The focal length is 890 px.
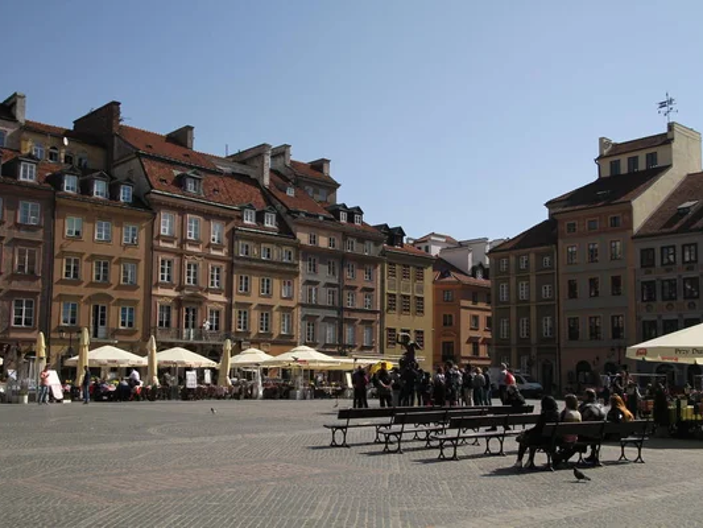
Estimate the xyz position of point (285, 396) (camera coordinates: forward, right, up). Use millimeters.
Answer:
(45581, -3383, -6799)

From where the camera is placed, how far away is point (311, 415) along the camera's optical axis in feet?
91.8

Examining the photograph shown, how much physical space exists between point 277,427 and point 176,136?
44469 mm

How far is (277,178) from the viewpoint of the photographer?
6640cm

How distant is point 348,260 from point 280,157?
1036cm

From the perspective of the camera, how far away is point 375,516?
9999mm

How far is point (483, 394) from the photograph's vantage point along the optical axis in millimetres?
29852

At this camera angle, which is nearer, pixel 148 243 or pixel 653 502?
pixel 653 502

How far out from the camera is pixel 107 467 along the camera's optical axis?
13723 millimetres

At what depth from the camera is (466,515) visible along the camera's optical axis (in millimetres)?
10111

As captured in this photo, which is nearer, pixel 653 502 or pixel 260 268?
pixel 653 502

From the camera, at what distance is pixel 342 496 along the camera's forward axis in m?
11.4

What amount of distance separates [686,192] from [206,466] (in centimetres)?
5325

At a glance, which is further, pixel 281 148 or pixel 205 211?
pixel 281 148

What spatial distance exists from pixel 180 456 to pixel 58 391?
22.4m

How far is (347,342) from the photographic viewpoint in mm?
63752

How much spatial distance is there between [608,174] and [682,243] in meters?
10.4

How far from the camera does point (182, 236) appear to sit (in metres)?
55.0

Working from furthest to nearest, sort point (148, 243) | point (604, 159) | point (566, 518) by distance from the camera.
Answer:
point (604, 159)
point (148, 243)
point (566, 518)

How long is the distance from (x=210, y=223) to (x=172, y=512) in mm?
47367

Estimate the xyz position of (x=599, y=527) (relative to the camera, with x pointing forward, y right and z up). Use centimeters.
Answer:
(956, 267, -284)

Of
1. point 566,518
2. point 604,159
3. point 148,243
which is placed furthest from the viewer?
point 604,159

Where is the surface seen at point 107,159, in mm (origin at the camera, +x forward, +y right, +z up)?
(57176, -15683, 6739)
